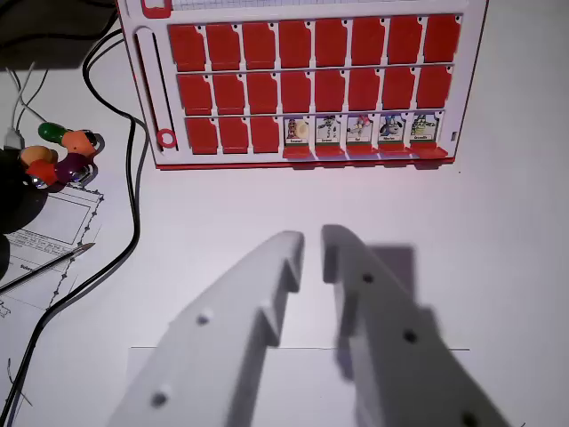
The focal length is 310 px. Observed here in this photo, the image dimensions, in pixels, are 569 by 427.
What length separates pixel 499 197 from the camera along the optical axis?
307 millimetres

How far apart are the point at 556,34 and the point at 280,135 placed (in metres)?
0.364

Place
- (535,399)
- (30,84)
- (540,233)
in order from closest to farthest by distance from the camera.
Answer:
(535,399) < (540,233) < (30,84)

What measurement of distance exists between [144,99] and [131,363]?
0.240 metres

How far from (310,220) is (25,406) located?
1.000ft

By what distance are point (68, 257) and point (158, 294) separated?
0.100 metres

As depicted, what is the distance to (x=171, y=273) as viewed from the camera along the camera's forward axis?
0.296 meters

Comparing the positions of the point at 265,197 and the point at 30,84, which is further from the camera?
the point at 30,84

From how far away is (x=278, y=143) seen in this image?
310 mm

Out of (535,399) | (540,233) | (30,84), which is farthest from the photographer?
(30,84)

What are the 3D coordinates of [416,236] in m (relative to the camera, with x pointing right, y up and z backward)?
(0.127, -0.033, -0.299)

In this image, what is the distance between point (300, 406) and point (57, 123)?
0.391m

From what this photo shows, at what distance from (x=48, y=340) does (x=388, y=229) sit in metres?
0.334

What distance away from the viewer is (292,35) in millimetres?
265

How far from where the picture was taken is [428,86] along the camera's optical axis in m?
0.283

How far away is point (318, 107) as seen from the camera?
29.4 cm

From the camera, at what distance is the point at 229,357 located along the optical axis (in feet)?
0.183

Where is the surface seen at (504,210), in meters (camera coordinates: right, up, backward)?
(0.214, -0.008, -0.303)

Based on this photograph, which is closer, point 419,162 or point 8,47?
point 419,162

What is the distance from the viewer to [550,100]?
33.8 cm

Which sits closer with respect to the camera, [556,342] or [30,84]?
[556,342]

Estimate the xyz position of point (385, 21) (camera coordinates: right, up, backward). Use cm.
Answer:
(8.3, 15.1, -25.8)

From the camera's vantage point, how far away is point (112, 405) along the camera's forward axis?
0.858 feet
